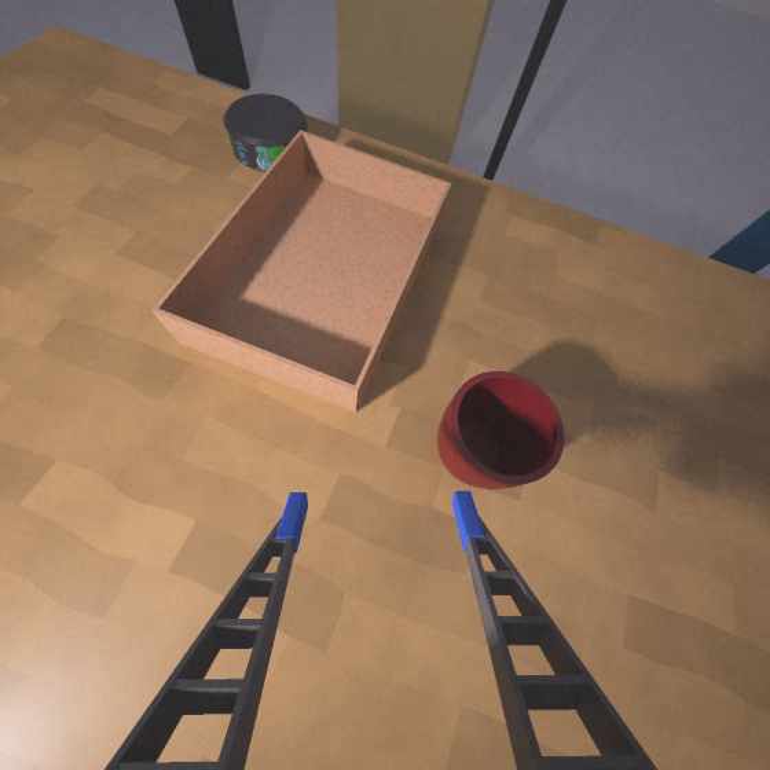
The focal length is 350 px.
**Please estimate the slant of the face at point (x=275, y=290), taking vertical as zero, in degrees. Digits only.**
90

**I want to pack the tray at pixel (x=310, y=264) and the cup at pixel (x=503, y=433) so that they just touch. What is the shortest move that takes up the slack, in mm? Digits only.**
61

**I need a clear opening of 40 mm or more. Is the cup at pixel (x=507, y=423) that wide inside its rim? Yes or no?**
yes

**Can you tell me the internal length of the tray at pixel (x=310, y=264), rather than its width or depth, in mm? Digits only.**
230

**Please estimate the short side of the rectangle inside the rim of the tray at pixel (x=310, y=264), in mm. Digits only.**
152

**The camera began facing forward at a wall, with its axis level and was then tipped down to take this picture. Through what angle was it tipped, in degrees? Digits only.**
66

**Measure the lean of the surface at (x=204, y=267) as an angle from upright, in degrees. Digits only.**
0

